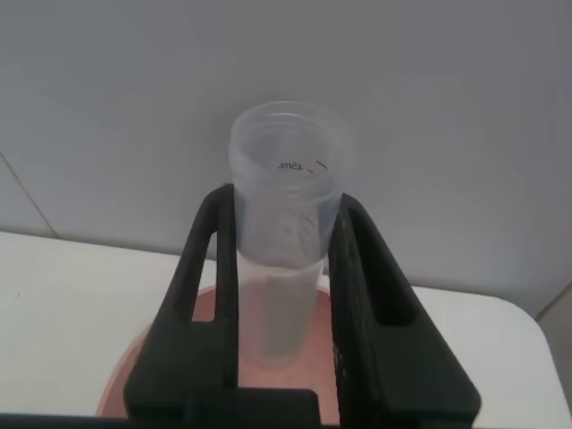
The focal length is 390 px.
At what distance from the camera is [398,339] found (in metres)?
0.078

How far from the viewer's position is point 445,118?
0.195m

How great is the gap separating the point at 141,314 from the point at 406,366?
0.801 ft

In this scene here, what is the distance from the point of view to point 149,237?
0.304 metres

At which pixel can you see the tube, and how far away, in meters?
[286, 228], 0.112 meters

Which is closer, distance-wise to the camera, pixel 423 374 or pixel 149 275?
pixel 423 374

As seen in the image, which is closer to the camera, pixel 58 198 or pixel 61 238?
pixel 58 198

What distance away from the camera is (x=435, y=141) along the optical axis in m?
0.205

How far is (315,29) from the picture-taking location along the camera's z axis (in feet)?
0.553

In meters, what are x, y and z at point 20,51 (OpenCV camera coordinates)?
(-0.141, -0.087, 0.193)

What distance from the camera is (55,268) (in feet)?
0.984

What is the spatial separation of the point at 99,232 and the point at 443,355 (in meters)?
0.300

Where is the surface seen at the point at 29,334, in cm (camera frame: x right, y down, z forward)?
(-18.6, 8.7, 26.1)

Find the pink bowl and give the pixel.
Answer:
[201, 304]

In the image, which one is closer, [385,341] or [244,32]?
[385,341]

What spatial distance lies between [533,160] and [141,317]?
260 millimetres

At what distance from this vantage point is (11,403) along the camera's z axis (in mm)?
229

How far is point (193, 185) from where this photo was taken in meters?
0.252

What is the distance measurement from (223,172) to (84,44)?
10.2 cm
